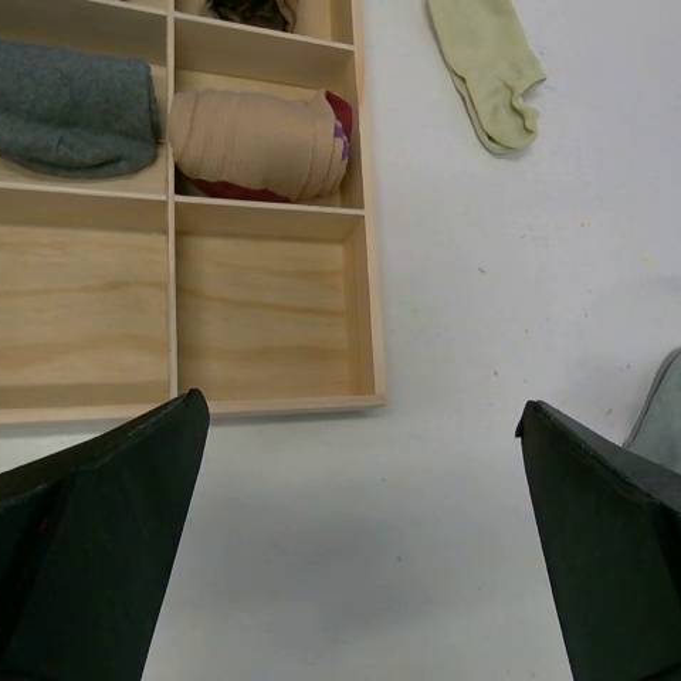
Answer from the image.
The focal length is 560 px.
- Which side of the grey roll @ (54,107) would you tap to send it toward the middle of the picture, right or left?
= left
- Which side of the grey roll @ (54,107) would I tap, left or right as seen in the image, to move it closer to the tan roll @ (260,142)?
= left
